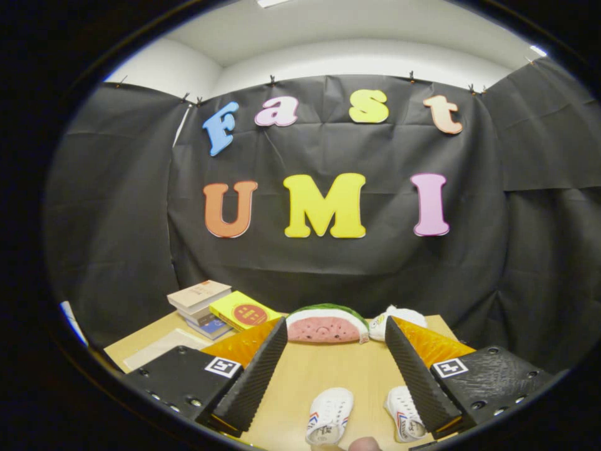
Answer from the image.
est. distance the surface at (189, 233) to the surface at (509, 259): 66.7 inches
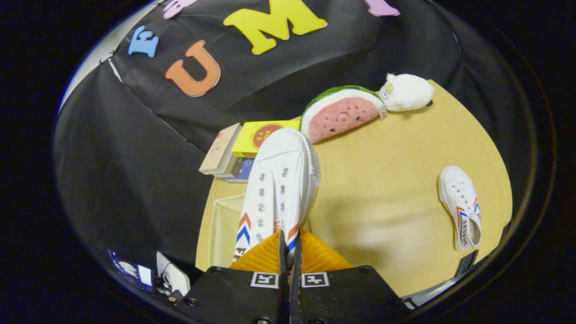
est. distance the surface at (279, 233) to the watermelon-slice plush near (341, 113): 17.0 inches
